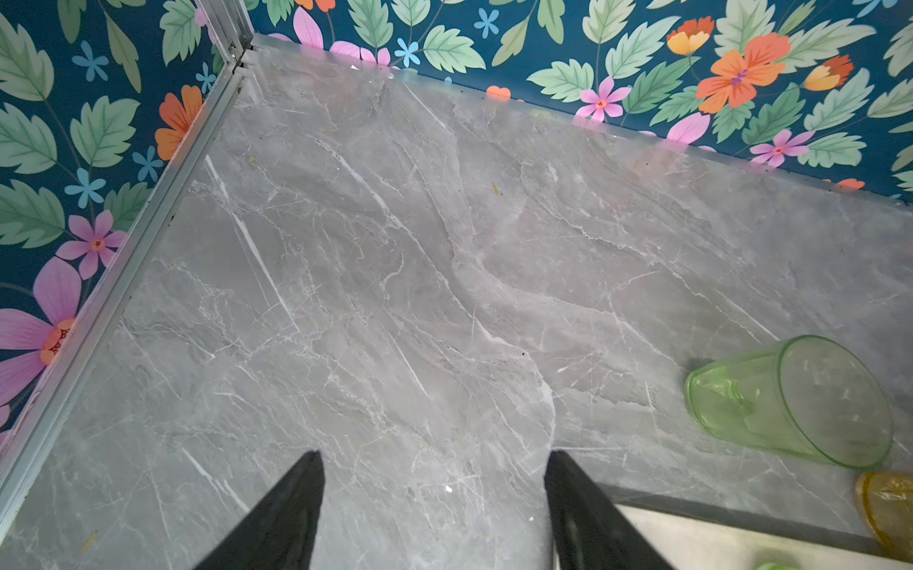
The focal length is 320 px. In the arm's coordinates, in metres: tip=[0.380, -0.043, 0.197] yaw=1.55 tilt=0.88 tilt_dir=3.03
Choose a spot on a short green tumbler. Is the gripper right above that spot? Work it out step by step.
Short green tumbler: pixel (794, 398)
Going straight down, the gripper lands at: (408, 449)
Gap right in the picture ~ 0.256 m
Gap up in the picture ~ 0.029 m
Picture right, in the arm's axes = (cos(yaw), sin(yaw)) = (cos(1.55), sin(1.55)) = (0.021, 1.000)
Picture up, in the arm's axes = (-sin(yaw), cos(yaw)) = (-1.000, 0.021)
Move = gap right * picture right + gap up * picture up = 0.256 * (0.021, 1.000) + 0.029 * (-1.000, 0.021) = (-0.024, 0.257) m
Target = tip + move = (0.380, -0.043) + (-0.024, 0.257) = (0.356, 0.214) m
Distance to move = sqrt((-0.024)**2 + 0.257**2) = 0.258 m
Lined up (within 0.02 m)? 0.258 >= 0.02, so no
